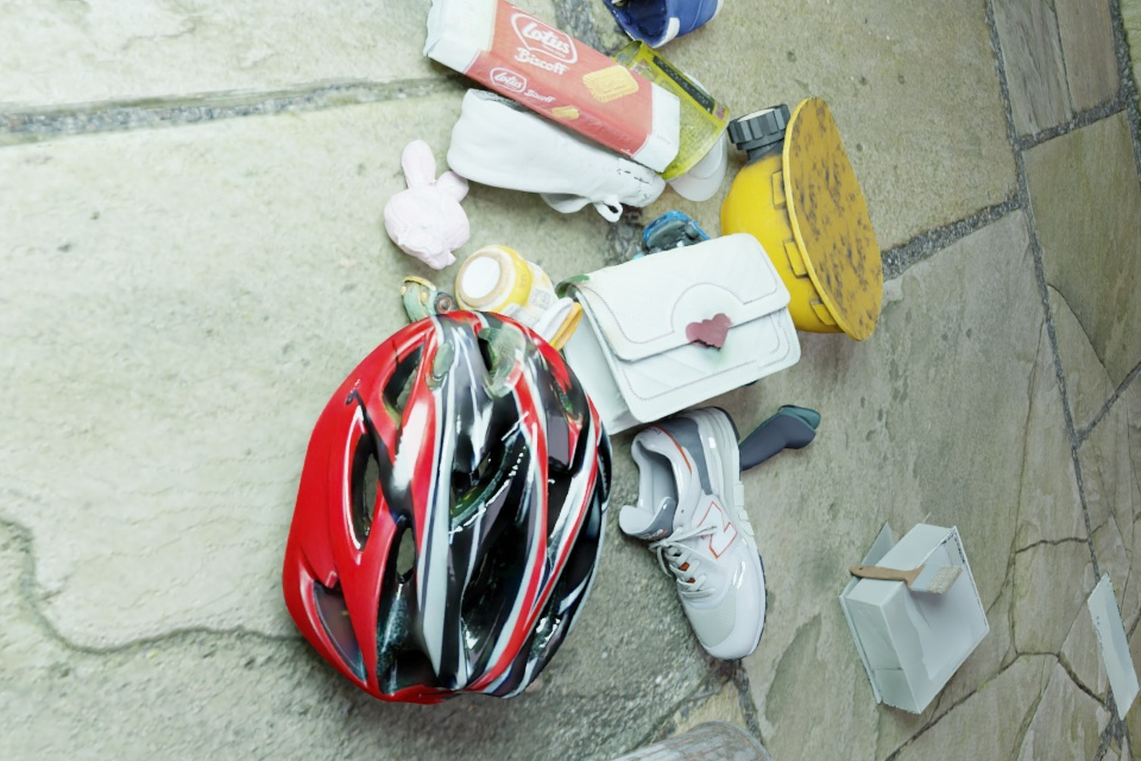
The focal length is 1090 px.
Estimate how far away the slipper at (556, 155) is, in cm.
91.9
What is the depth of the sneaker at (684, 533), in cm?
100.4
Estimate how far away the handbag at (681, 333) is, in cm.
97.0
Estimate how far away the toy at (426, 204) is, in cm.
81.5
